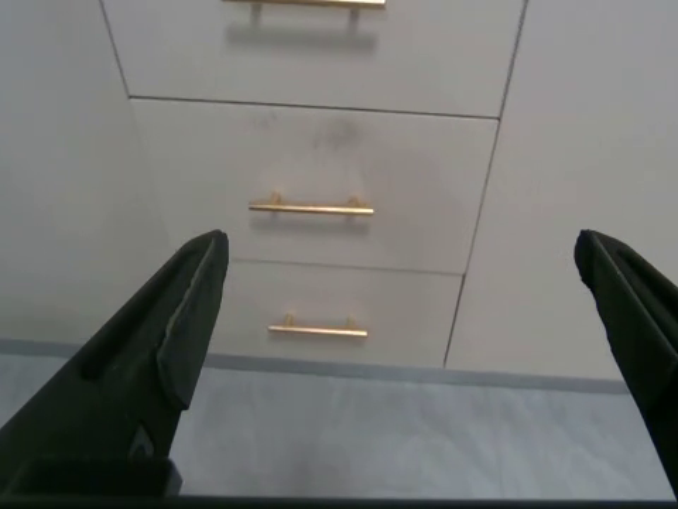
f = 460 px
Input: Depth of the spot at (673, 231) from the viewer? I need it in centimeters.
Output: 56.9cm
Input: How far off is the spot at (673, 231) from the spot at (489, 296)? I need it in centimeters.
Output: 25.5cm
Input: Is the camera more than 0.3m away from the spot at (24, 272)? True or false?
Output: True
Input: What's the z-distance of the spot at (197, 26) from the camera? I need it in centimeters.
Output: 46.4cm
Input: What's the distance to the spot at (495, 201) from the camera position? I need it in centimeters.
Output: 56.8cm
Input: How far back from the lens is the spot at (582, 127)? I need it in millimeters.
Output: 491mm
